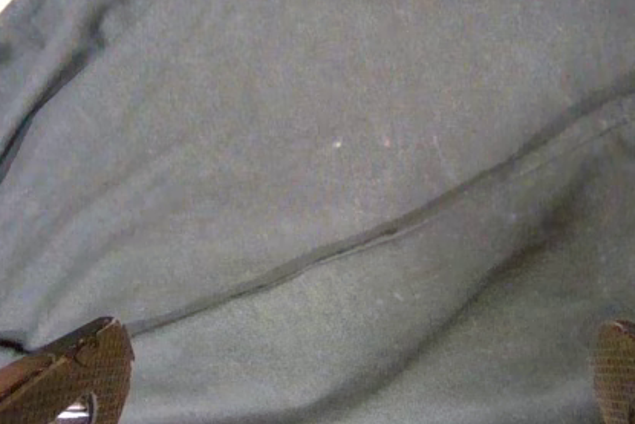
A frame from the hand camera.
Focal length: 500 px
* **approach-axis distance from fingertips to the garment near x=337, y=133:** 0.154 meters
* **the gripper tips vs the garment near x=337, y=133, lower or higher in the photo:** Lower
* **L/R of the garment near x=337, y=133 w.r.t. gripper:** Left
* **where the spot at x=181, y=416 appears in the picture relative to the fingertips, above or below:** Below
